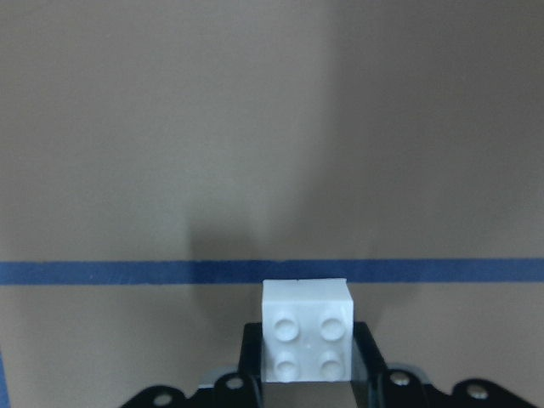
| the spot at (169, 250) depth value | 17.4 centimetres. |
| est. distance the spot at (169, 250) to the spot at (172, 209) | 1.8 centimetres. |
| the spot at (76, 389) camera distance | 18.8 centimetres. |
